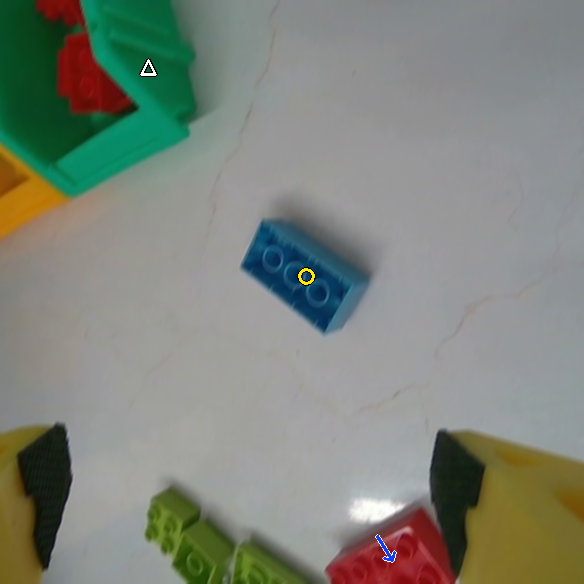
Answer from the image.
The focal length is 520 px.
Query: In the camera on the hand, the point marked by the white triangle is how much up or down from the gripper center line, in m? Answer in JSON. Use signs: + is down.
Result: {"down_m": -0.040}
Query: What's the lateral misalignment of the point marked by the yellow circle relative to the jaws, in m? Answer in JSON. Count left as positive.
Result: {"left_m": -0.029}
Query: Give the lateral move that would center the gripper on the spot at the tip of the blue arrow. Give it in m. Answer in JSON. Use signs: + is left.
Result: {"left_m": -0.071}
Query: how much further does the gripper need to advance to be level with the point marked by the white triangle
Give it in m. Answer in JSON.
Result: {"result_m": 0.245}
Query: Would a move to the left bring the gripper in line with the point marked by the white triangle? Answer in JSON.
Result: {"result": true}
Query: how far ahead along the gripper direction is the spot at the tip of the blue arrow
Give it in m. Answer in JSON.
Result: {"result_m": 0.094}
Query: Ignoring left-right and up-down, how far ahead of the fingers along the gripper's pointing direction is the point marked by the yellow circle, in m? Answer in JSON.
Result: {"result_m": 0.169}
